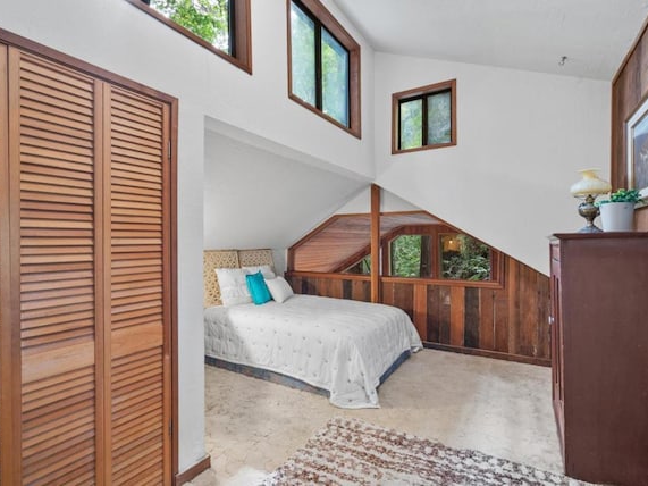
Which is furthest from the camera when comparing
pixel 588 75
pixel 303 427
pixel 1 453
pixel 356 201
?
pixel 356 201

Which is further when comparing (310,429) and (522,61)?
(522,61)

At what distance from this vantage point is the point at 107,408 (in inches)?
59.0

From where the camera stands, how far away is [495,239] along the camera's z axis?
3.48 m

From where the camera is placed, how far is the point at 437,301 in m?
4.19

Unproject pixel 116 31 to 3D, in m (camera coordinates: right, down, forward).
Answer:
(-0.88, -0.90, 1.51)

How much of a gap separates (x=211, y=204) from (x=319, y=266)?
2.01 metres

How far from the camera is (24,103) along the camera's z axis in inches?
48.4

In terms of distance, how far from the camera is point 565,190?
3153 millimetres

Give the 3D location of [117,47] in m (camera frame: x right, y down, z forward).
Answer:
(-0.88, -0.83, 1.52)

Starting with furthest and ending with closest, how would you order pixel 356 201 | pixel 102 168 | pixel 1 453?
pixel 356 201, pixel 102 168, pixel 1 453

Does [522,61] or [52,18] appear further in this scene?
[522,61]

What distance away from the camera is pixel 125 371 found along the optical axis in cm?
157

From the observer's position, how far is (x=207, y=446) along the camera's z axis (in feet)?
7.18

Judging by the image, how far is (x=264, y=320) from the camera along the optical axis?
3.35 metres

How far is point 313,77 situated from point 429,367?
9.65 ft

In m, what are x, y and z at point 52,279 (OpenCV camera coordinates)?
(-1.02, 0.14, 1.32)

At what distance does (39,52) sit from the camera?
126 cm

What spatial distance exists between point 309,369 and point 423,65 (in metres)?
3.25

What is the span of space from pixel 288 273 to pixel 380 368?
2300mm

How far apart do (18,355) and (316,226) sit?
380cm

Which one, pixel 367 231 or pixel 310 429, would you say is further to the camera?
pixel 367 231

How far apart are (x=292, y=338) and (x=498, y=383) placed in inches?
73.1
